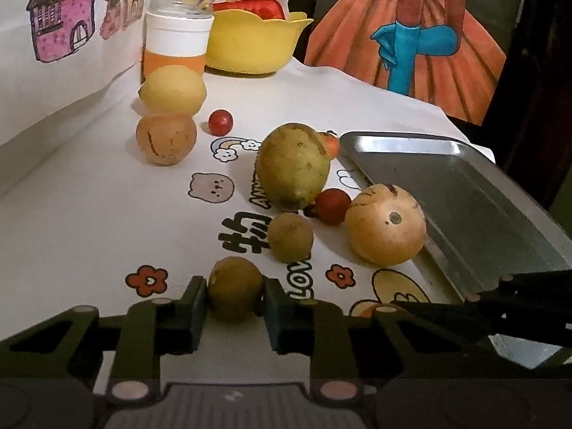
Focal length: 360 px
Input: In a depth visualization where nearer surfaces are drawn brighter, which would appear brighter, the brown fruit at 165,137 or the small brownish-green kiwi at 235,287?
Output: The small brownish-green kiwi
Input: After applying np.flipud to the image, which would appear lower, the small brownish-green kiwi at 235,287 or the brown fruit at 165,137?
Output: The brown fruit
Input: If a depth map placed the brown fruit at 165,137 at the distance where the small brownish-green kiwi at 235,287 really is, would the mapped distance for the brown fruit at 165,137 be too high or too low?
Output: Too low
